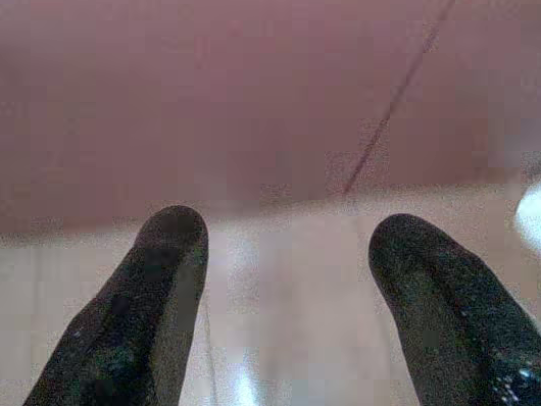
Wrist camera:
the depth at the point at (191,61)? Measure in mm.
360
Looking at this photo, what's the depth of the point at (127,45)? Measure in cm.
33.1
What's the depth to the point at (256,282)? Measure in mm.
704
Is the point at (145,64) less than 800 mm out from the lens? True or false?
true
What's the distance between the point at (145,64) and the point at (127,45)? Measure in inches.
1.0
